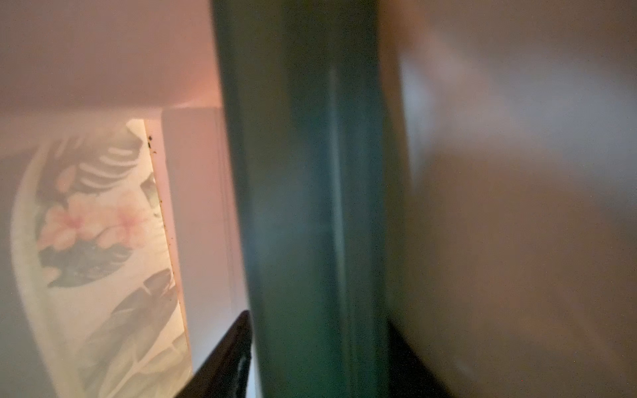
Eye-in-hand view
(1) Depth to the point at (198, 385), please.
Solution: 60 millimeters
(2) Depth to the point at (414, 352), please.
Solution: 71 millimeters
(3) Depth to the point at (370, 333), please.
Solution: 76 millimeters
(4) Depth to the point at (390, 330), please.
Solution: 82 millimeters
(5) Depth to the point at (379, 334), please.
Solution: 77 millimeters
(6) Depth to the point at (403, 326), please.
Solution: 83 millimeters
